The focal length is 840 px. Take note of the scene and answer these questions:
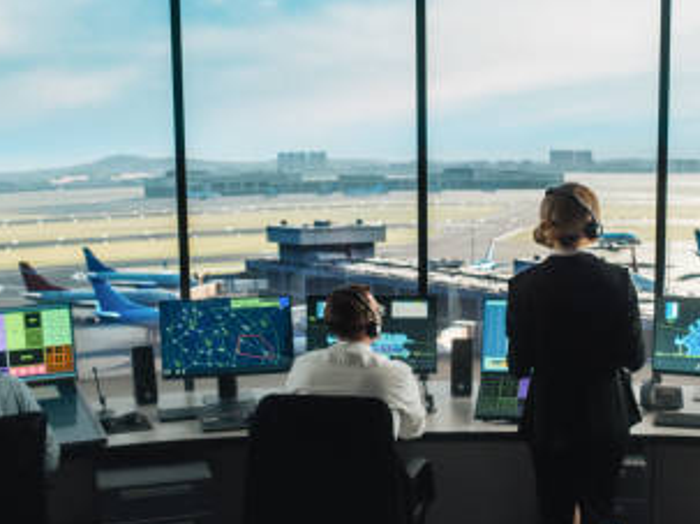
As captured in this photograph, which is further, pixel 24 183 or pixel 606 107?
pixel 24 183

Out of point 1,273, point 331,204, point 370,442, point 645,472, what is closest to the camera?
point 370,442

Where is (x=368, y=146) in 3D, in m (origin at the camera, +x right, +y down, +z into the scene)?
(0.11, -0.63, 4.56)

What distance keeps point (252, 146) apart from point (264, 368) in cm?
144

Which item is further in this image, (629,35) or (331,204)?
(331,204)

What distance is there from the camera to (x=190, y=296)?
13.7 feet

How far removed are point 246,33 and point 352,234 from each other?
6.18 ft

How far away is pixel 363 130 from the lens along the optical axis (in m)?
4.59

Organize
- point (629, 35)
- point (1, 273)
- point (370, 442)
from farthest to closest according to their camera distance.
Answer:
1. point (1, 273)
2. point (629, 35)
3. point (370, 442)

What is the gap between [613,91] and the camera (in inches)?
170

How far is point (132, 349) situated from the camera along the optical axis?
3665mm

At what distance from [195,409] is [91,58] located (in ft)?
6.59

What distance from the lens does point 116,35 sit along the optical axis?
433cm

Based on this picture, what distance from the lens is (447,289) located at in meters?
4.65

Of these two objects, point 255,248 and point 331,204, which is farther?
point 255,248

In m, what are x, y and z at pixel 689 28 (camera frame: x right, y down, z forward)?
(1.57, -1.08, 3.76)

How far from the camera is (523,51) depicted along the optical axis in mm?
4446

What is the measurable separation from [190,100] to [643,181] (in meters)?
2.18

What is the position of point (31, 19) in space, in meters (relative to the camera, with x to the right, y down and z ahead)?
(-1.65, -1.26, 4.58)

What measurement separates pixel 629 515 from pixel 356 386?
135cm

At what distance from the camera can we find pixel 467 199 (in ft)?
15.9

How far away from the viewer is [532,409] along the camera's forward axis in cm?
271

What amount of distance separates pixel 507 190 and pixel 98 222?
33604 millimetres
